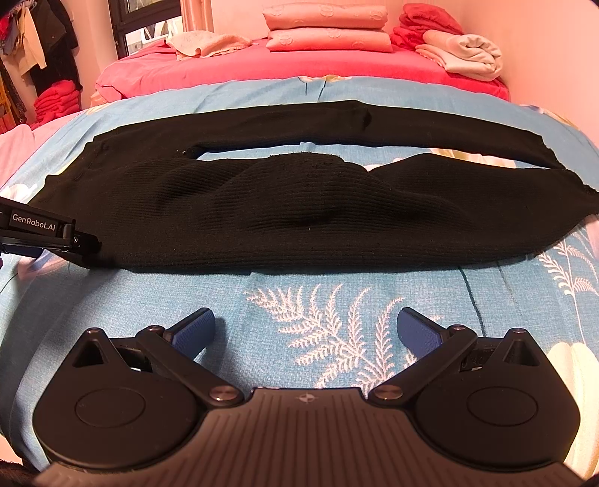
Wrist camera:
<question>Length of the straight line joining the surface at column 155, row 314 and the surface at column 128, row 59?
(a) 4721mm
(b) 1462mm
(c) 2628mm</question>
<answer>b</answer>
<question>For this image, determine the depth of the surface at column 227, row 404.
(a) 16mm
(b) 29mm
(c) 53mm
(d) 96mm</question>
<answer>c</answer>
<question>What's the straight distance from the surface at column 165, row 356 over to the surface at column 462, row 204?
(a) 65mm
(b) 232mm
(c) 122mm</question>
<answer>b</answer>
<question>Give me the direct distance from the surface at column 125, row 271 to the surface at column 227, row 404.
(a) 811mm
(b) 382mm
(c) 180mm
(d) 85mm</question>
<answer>c</answer>
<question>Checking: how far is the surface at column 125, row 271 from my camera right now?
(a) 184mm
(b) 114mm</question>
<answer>a</answer>
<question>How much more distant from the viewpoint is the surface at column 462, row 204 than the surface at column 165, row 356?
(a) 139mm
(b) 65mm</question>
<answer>a</answer>
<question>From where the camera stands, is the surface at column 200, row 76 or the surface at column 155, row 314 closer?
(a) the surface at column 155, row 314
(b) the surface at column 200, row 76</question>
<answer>a</answer>
